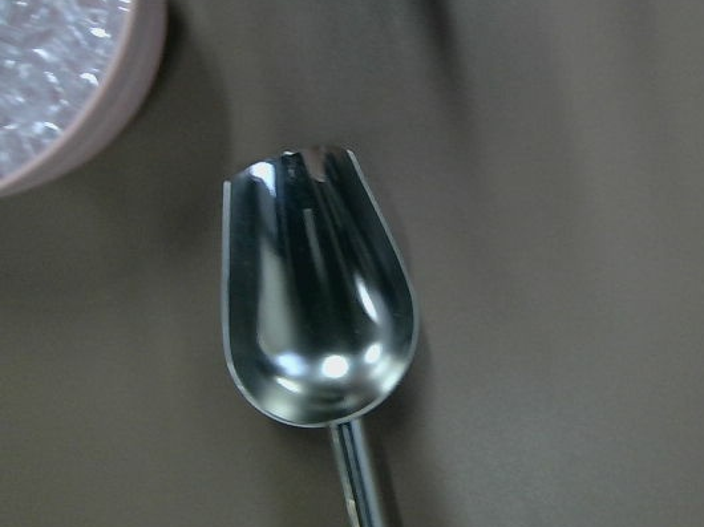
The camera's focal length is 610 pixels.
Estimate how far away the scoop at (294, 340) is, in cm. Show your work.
Actual size ≈ 9.6 cm
Opposite edges: (225, 340), (415, 340)
Size in pixels = 415 - 225 = 190 px
Depth = focal length * actual size / size in pixels = 610 * 9.6 / 190 = 30.8 cm
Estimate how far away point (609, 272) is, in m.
0.337
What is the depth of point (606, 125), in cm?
34.0
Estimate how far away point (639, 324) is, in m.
0.336
